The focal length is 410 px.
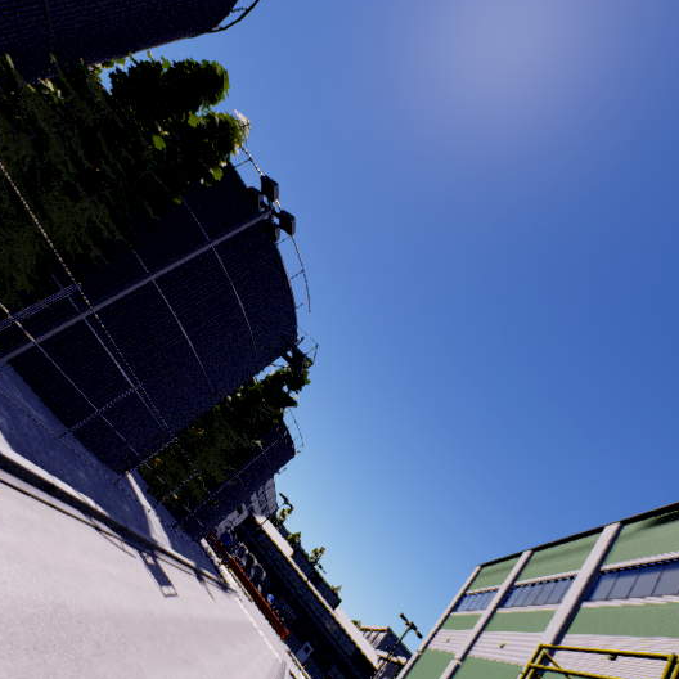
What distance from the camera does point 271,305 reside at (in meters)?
21.7

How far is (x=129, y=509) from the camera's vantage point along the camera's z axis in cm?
1733

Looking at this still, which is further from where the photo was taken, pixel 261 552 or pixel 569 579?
pixel 261 552

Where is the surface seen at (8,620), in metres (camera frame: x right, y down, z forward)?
(-4.02, 3.39, 4.72)

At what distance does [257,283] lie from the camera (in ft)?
67.2

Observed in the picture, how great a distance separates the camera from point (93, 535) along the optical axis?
1014 centimetres

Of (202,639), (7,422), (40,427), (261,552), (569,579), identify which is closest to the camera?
(7,422)

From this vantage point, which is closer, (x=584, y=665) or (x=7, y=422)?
(x=7, y=422)

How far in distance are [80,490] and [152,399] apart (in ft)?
21.9

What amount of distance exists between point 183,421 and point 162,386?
12.9 ft

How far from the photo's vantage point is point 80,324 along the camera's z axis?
15.7 metres

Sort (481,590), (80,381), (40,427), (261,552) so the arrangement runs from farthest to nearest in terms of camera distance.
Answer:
(261,552) → (481,590) → (80,381) → (40,427)

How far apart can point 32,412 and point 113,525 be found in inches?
176

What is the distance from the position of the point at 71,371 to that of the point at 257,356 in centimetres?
970

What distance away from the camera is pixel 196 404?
21.6 m

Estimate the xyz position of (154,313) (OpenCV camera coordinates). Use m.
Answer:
(-8.13, -1.17, 17.39)

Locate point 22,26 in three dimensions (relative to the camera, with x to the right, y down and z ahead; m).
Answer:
(-7.53, -7.41, 9.13)

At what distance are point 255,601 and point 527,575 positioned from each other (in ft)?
156

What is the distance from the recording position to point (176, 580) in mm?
16464

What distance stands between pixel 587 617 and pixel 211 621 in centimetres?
1468

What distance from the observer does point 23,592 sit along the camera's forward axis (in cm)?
544

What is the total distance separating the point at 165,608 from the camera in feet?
38.7

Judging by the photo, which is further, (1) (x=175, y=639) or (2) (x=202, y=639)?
(2) (x=202, y=639)
